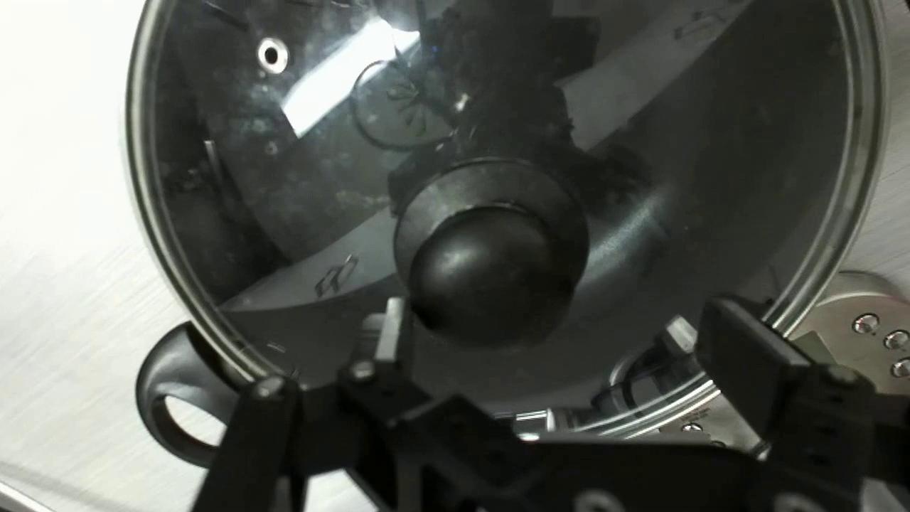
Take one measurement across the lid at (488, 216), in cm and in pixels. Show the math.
Physical size ≈ 24.7 cm
Edge pixels: (142, 216), (860, 216)
Size in the image = 860 − 142 = 718 px
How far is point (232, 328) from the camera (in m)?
0.192
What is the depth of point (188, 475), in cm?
45.2
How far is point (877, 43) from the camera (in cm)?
16.0
